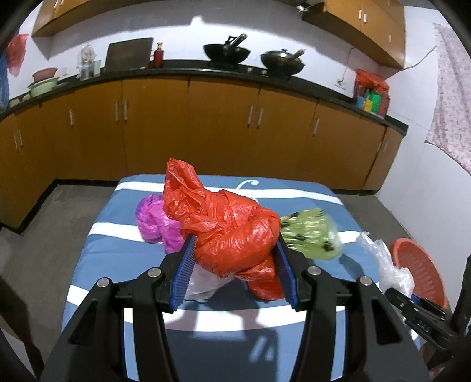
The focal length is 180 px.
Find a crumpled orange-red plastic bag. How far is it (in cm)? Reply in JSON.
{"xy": [230, 223], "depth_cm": 11.6}
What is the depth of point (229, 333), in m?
0.164
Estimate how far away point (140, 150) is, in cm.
95.9
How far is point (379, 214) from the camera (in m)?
1.278
